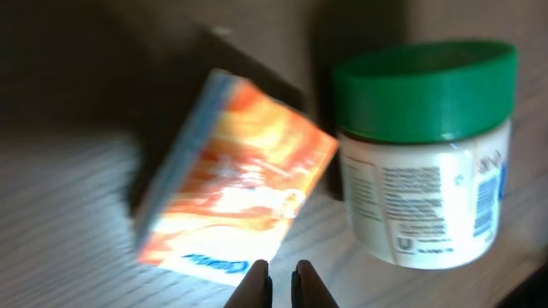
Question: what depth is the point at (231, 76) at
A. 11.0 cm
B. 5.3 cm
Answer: A

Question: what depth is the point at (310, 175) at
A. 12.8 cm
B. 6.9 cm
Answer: A

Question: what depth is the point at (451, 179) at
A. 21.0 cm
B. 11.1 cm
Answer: B

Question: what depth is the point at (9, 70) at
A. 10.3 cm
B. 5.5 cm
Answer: A

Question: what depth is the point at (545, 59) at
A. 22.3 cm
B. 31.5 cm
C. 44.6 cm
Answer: A

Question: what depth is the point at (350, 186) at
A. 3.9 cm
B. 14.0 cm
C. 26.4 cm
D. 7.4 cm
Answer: B

